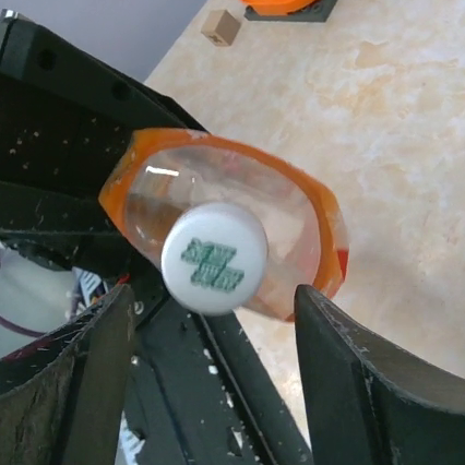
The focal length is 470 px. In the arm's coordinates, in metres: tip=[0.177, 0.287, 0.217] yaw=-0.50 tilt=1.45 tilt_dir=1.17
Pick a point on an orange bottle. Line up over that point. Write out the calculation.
Orange bottle: pixel (231, 219)
Where the gripper would land: (214, 294)
Error right in the picture ≈ 0.016 m
Error up in the picture ≈ 0.016 m
Picture right, in the arm's axes = (cos(yaw), sin(yaw)) = (cos(-0.50), sin(-0.50)) = (0.878, -0.479)
Picture up, in the arm's axes = (-sin(yaw), cos(yaw)) = (0.479, 0.878)
Move = error right * picture right + error up * picture up = 0.016 * (0.878, -0.479) + 0.016 * (0.479, 0.878) = (0.022, 0.006) m
Goal = tip + move = (0.177, 0.287) + (0.022, 0.006) = (0.199, 0.293) m
Distance to move = sqrt(0.022^2 + 0.006^2) = 0.023 m
Lined up before moving (within 0.02 m)? 0.023 >= 0.02, so no
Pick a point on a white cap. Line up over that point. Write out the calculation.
White cap: pixel (215, 247)
Where the gripper would land: (214, 294)
Error right in the picture ≈ 0.009 m
Error up in the picture ≈ 0.009 m
Picture right, in the arm's axes = (cos(yaw), sin(yaw)) = (cos(-0.50), sin(-0.50)) = (0.878, -0.479)
Picture up, in the arm's axes = (-sin(yaw), cos(yaw)) = (0.479, 0.878)
Move = error right * picture right + error up * picture up = 0.009 * (0.878, -0.479) + 0.009 * (0.479, 0.878) = (0.012, 0.004) m
Goal = tip + move = (0.177, 0.287) + (0.012, 0.004) = (0.189, 0.291) m
Distance to move = sqrt(0.012^2 + 0.004^2) = 0.013 m
Lined up before moving (within 0.02 m)? 0.013 < 0.02, so yes
